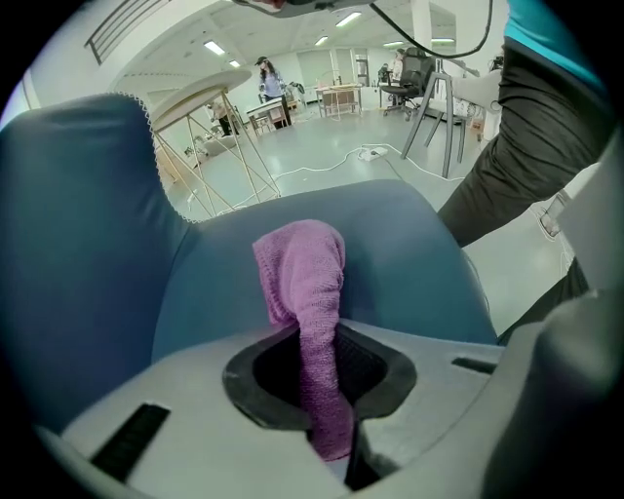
Report the depth value at pixel (275,188). (Unit: centimetres)
About 98.7 centimeters.
What's the depth to pixel (340,116) (centimetres)?
About 184.7 centimeters.
Pixel (383,285) vs pixel (209,243), which is nearer the lens?
Pixel (383,285).
Work out how far pixel (427,146) is from the camera's viewpoint. (Unit: centimetres)
About 98.5 centimeters.
So how far away from us is pixel (401,329) in this picture (centimetres)?
About 9.9 centimeters.
